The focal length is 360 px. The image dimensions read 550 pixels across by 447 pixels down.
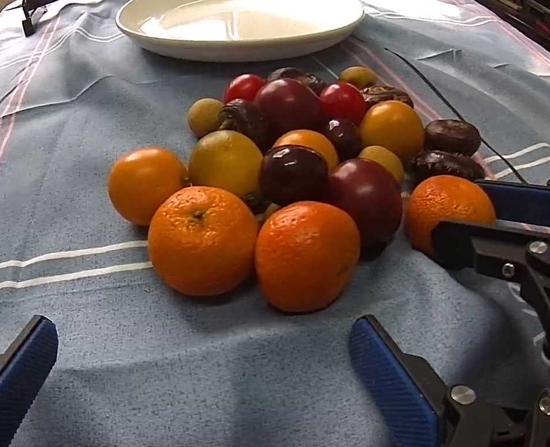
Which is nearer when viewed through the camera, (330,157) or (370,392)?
(370,392)

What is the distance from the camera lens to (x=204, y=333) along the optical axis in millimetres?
127

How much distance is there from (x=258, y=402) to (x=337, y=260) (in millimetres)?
55

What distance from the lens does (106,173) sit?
0.635 feet

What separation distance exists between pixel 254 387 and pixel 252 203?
0.08 meters

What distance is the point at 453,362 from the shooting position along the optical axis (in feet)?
0.35

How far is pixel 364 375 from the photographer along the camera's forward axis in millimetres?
105

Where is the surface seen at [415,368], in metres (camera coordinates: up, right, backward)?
(-0.038, 0.039, -0.085)

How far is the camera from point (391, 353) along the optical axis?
93 mm

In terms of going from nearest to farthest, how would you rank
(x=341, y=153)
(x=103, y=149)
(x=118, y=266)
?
(x=118, y=266)
(x=341, y=153)
(x=103, y=149)

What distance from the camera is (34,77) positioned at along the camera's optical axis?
0.28 meters

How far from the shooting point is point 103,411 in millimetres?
98

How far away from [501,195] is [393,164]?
6.0cm

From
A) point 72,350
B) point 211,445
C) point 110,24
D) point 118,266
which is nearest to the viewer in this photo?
point 211,445

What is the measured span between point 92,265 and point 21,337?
0.247 feet

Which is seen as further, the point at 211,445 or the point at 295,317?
the point at 295,317

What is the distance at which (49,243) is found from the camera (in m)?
0.16

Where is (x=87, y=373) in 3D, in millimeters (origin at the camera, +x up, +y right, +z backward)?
(-54, -64, -105)

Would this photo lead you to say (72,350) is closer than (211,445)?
No

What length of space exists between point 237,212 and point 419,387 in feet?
0.29

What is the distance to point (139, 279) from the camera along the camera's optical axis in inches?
5.94

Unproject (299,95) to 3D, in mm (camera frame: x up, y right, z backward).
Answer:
(71, 15, -191)

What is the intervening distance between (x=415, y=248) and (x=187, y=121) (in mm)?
150
